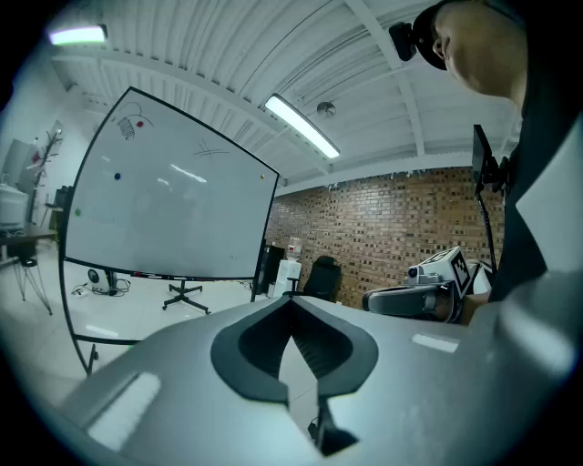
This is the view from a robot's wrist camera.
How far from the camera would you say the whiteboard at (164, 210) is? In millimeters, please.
543mm.
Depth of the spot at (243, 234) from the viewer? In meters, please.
0.928m.
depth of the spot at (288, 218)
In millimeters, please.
3291mm.
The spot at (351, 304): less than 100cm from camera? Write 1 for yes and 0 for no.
0
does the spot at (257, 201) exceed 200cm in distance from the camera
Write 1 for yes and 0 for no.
0
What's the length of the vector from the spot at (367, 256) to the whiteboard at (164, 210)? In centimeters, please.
217.8cm.
